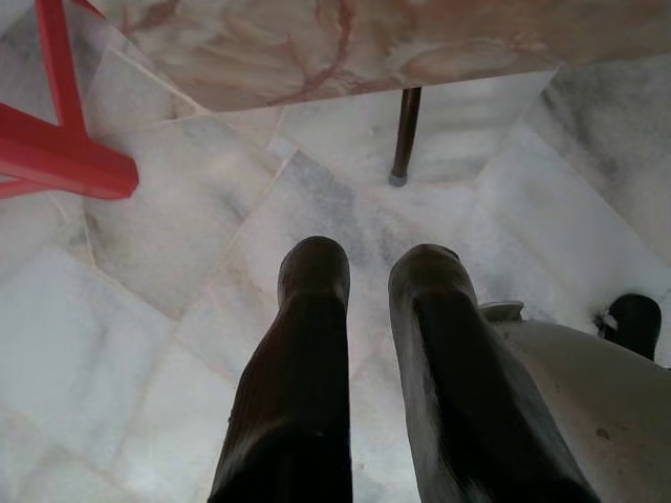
The photo places the point at (209,349) at a depth of 66.7 cm.
Looking through the camera, the point at (135,146) is about 67.0 cm away.
The point at (158,409) and the point at (518,163) are 68.0 cm apart.
In the real scene, the point at (135,146) and the point at (147,92) are separated by 8.7 cm, point to point.
The photo places the point at (158,409) at a depth of 68.0 cm.
The estimated depth of the point at (518,163) from the camera is 61.5 cm.
Seen from the camera, the point at (560,133) lies at a depth of 61.0 cm.
The z-distance from the camera to the point at (147,92) is 66.4 cm.
